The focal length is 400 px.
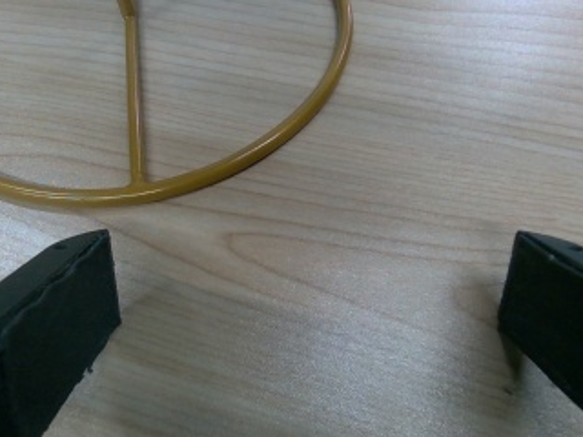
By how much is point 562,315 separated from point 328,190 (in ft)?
0.20

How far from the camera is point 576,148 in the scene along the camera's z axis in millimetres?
121

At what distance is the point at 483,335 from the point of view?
9.5 centimetres

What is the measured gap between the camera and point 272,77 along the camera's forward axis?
0.422 feet

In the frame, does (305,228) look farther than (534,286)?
Yes

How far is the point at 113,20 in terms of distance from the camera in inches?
5.47

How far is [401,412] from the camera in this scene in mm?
87

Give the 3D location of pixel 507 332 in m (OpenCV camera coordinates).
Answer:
(0.047, 0.025, 0.088)

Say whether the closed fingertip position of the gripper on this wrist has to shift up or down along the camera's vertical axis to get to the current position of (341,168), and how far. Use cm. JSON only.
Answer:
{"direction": "up", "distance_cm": 2.1}

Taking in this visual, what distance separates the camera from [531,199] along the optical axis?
112 mm

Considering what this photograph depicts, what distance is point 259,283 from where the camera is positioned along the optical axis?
98 millimetres

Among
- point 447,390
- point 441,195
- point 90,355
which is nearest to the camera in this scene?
point 90,355

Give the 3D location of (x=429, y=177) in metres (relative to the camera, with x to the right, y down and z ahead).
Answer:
(0.039, -0.012, 0.114)

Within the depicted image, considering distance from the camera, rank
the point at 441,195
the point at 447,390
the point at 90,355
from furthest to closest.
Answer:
the point at 441,195, the point at 447,390, the point at 90,355

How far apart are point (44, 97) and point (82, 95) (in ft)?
0.04

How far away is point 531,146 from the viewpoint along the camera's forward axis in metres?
0.12

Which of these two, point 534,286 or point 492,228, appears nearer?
point 534,286

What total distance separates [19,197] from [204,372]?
0.07 m

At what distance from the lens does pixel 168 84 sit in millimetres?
126

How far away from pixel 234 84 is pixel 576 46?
0.12 meters

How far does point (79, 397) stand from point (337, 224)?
72 millimetres

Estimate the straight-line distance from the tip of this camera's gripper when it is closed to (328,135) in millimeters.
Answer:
33

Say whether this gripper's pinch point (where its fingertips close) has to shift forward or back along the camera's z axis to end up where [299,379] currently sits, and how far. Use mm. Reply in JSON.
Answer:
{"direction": "back", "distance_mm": 24}

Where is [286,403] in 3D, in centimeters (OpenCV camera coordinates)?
(-0.1, 4.1, 8.7)

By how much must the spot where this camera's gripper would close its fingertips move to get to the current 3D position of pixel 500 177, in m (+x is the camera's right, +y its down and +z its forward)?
(0.056, -0.018, 0.002)

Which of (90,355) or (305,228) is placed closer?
(90,355)

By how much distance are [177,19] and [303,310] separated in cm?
11.3
